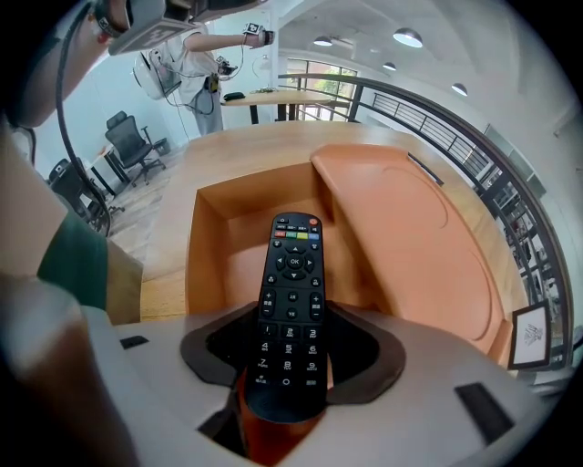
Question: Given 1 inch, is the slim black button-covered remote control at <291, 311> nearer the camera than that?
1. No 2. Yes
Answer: 1

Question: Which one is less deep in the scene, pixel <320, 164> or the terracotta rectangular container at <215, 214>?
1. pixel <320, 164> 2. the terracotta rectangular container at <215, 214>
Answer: 1

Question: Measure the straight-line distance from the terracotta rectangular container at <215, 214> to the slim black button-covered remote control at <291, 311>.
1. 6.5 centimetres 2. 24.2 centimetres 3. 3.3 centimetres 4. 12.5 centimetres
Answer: 4

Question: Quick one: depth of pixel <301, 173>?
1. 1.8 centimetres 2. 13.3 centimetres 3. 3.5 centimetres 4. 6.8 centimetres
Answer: 2

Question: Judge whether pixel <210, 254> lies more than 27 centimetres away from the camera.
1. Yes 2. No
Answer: 2

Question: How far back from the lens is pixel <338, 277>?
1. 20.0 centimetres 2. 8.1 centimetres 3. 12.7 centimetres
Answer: 3

